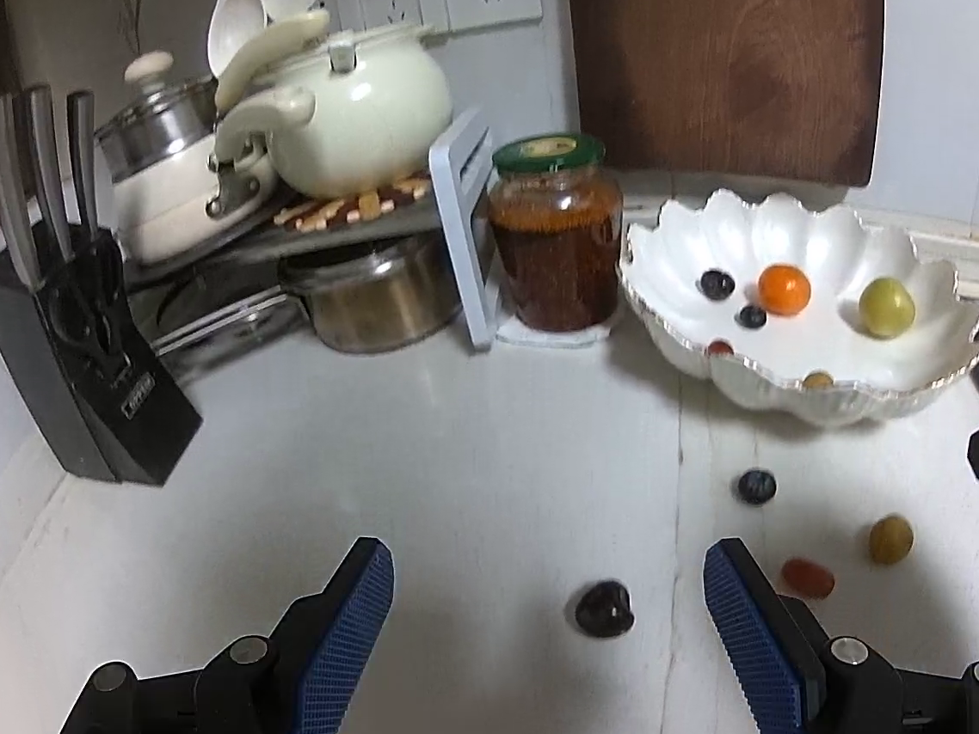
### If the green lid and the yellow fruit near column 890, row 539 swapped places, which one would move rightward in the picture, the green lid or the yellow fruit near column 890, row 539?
The green lid.

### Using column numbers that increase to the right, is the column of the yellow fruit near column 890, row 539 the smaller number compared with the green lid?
No.

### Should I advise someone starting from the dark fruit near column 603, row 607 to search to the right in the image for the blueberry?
Yes.

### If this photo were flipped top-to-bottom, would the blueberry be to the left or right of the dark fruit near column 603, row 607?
Right.

